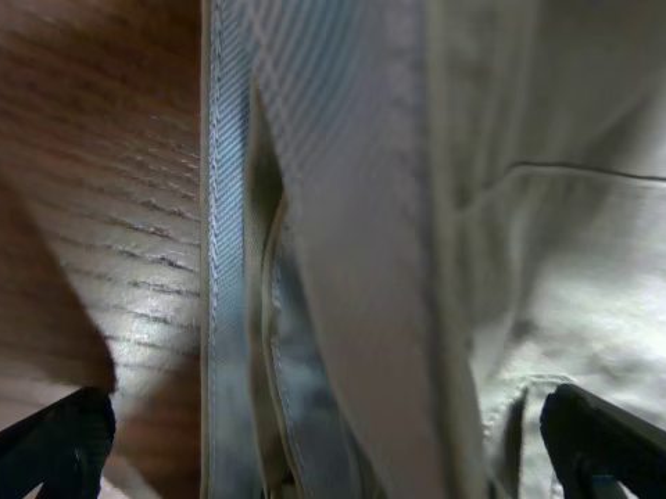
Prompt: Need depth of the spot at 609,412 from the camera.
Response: 7.6 centimetres.

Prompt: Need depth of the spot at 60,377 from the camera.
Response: 9.4 centimetres.

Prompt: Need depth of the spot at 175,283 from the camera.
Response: 9.3 centimetres.

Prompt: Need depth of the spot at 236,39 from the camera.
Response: 7.5 centimetres.

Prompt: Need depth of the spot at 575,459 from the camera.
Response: 8.4 centimetres.

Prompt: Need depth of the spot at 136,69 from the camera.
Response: 7.3 centimetres.

